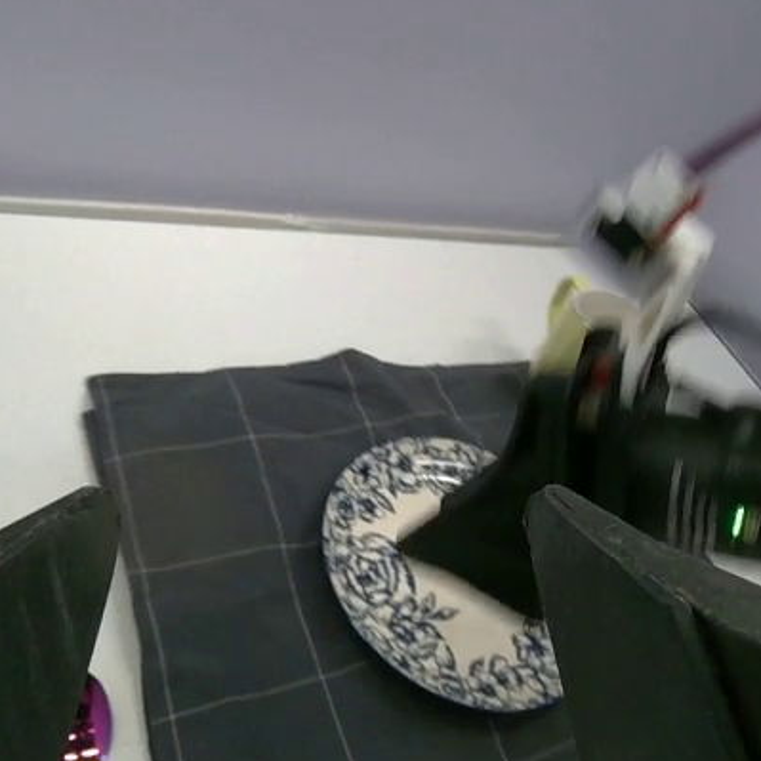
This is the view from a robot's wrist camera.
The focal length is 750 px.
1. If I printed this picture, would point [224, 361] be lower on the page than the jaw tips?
no
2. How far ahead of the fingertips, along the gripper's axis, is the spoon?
2.3 centimeters
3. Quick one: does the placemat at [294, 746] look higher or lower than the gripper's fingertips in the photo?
lower
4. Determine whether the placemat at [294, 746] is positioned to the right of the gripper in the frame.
no
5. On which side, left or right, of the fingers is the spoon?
left
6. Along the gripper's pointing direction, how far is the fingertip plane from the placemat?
3.7 centimeters
